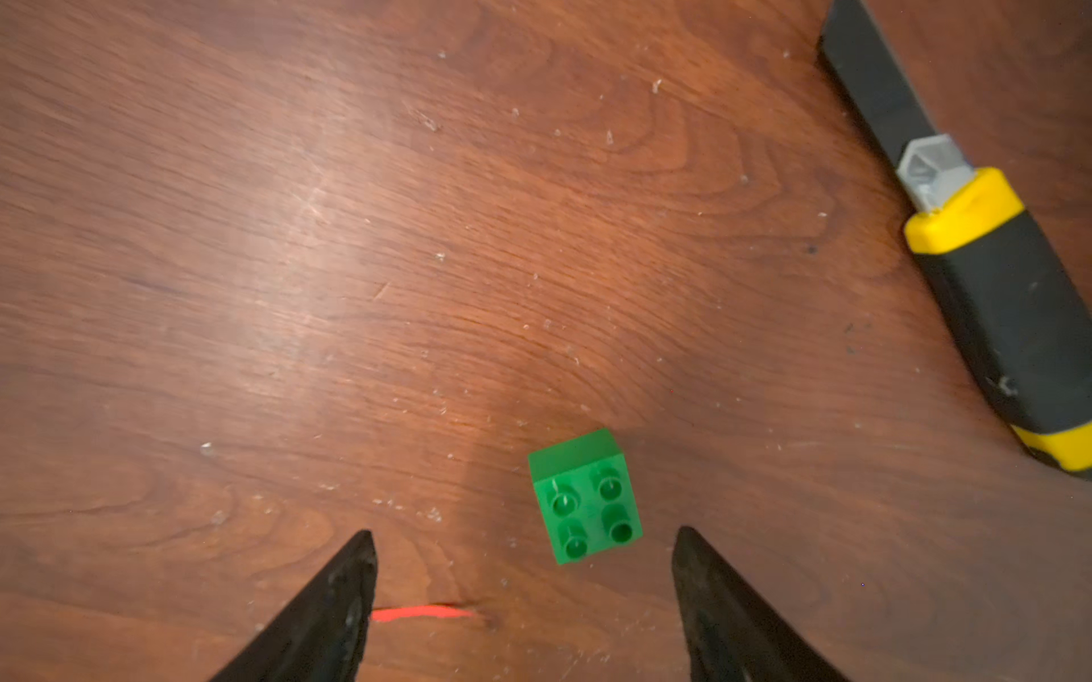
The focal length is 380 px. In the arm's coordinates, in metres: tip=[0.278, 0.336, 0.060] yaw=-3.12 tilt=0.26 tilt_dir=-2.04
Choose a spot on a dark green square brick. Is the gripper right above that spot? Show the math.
Dark green square brick: pixel (578, 472)
Spot straight below the gripper: (513, 447)
Offset right in the image ≈ 0.019 m
Offset up in the image ≈ 0.003 m
Image right, in the arm's axes = (cos(yaw), sin(yaw)) = (cos(-3.12), sin(-3.12)) = (-1.000, -0.022)
Image up, in the arm's axes = (-sin(yaw), cos(yaw)) = (0.022, -1.000)
Move = offset right × image right + offset up × image up = 0.019 × (-1.000, -0.022) + 0.003 × (0.022, -1.000) = (-0.019, -0.003) m
Target = tip + move = (0.278, 0.336) + (-0.019, -0.003) = (0.259, 0.333) m
Length of the move = √((-0.019)² + (-0.003)²) = 0.019 m
Lined up (within 0.02 m)? 0.019 < 0.02, so yes
